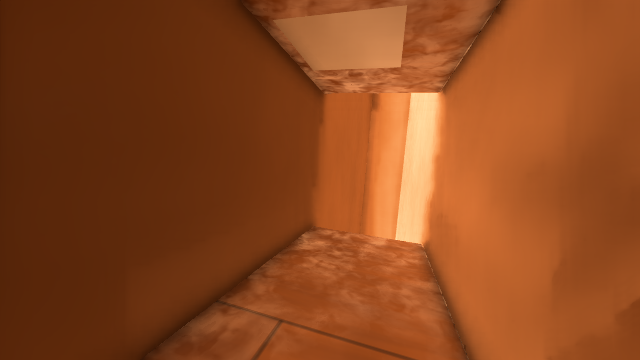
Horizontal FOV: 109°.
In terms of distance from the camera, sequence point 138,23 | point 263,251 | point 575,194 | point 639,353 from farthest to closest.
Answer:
point 263,251 > point 138,23 > point 575,194 > point 639,353

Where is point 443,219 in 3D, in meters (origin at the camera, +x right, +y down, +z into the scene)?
(0.199, 0.064, 0.372)

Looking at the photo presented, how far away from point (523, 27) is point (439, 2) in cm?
9.1

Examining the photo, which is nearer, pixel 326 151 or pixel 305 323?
pixel 305 323

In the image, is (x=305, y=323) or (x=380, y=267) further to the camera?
(x=380, y=267)

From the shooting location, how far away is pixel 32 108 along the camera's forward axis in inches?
4.72

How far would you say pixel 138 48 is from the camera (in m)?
0.165

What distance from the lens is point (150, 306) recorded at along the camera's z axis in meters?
0.194

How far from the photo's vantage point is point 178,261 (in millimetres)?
216

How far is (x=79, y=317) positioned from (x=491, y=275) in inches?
11.87

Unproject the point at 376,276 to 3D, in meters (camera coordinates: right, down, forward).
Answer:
(0.089, 0.152, 0.364)

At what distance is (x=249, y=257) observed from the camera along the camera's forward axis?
0.332 metres

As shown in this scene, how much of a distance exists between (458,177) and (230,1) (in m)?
0.347

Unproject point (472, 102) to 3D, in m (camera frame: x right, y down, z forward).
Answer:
(0.191, -0.097, 0.289)

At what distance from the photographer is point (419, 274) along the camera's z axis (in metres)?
0.383

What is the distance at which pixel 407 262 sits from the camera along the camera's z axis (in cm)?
42.8

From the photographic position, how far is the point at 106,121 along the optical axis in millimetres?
151

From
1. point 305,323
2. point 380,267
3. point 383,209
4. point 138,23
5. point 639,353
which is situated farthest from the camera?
point 383,209

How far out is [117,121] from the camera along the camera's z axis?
15.7 cm

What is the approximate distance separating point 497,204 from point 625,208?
0.110m

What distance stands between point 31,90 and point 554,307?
0.295 metres

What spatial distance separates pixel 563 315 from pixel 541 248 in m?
0.036

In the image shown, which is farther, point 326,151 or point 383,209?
point 383,209
